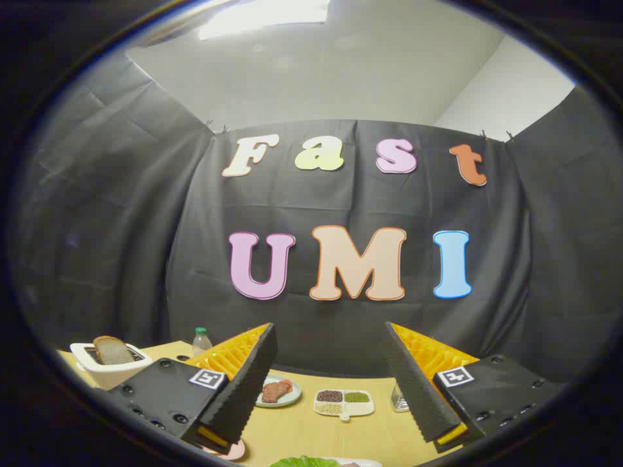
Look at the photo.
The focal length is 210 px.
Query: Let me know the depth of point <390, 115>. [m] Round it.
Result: It's 1.95 m away.
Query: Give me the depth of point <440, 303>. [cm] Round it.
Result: Estimated at 62 cm.
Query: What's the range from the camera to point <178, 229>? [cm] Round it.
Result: Approximately 98 cm.
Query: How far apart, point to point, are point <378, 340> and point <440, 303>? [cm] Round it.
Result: Close to 28 cm.
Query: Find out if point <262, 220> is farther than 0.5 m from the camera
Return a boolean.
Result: True
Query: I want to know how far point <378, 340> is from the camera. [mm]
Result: Maybe 641 mm.
